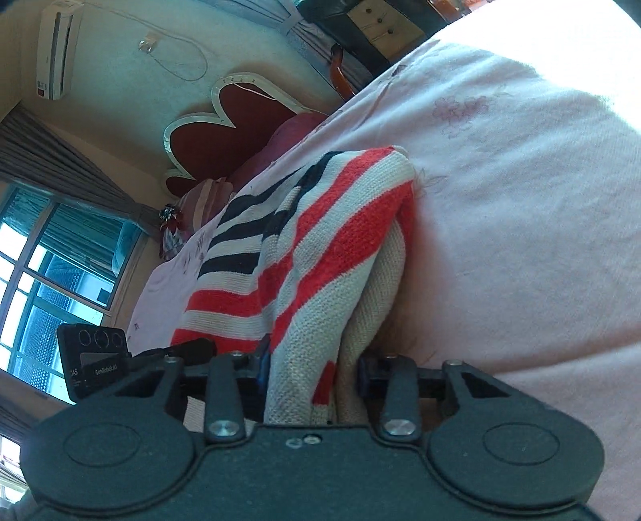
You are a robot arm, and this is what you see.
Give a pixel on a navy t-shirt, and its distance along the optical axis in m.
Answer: There isn't a navy t-shirt in this view.
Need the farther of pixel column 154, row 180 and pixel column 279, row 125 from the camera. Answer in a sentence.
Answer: Between pixel column 154, row 180 and pixel column 279, row 125, the more distant from the lens is pixel column 154, row 180.
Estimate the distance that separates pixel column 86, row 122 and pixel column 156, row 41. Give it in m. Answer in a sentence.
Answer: The actual distance between pixel column 86, row 122 and pixel column 156, row 41 is close to 1.16 m.
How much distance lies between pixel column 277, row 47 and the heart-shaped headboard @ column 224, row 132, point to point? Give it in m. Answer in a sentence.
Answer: Measured in 3D, the distance from pixel column 277, row 47 to the heart-shaped headboard @ column 224, row 132 is 0.69 m.
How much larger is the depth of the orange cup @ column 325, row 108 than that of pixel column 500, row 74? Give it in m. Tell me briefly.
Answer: I can't see the orange cup here.
